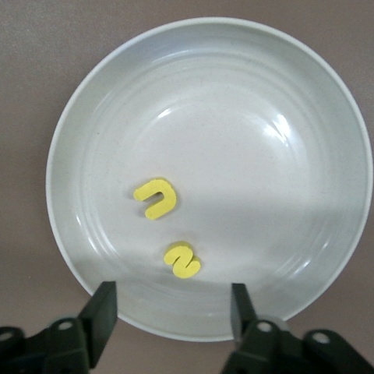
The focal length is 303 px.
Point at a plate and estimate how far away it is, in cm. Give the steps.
Location: (68, 141)
Edge pixels: (53, 233), (364, 123)
Apparent size = sqrt((364 - 53)**2 + (233 - 123)**2) = 330 px
True size ~ 19.6 cm
Distance from the camera = focal length * true size / apparent size = 303 * 19.6 / 330 = 18.0 cm
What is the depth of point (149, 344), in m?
0.23
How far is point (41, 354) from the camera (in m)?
0.10
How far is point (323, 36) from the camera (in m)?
0.20
